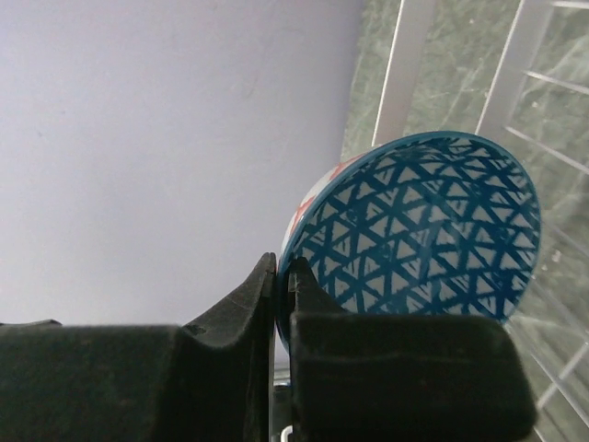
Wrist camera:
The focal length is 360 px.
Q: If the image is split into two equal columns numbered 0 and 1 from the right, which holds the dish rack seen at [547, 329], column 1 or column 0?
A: Column 0
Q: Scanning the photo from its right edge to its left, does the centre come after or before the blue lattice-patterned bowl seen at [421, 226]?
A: After
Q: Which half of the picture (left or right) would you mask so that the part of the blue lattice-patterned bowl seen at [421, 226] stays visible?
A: Left
